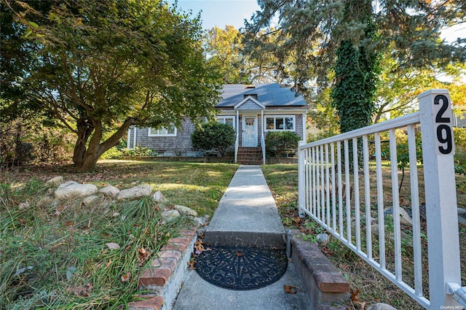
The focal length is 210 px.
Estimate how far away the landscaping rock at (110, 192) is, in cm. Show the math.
Edges: (99, 189), (117, 195)
Actual span ≈ 23.6 cm
Span in pixels = √((117 − 99)² + (195 − 189)²) = 19 px
Depth = focal length × actual span ÷ span in pixels = 210 × 23.6 ÷ 19 = 260.8 cm
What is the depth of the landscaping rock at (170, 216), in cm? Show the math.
Edges: (162, 218), (179, 212)
Actual span ≈ 19.4 cm
Span in pixels = √((179 − 162)² + (218 − 212)²) = 18 px
Depth = focal length × actual span ÷ span in pixels = 210 × 19.4 ÷ 18 = 226.3 cm
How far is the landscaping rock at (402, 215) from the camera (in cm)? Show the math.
Edges: (384, 209), (412, 221)
Actual span ≈ 35.8 cm
Span in pixels = √((412 − 384)² + (221 − 209)²) = 30 px
Depth = focal length × actual span ÷ span in pixels = 210 × 35.8 ÷ 30 = 250.6 cm
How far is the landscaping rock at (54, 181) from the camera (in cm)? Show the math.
Edges: (46, 182), (63, 180)
Actual span ≈ 27.8 cm
Span in pixels = √((63 − 46)² + (182 − 180)²) = 17 px
Depth = focal length × actual span ÷ span in pixels = 210 × 27.8 ÷ 17 = 343.4 cm
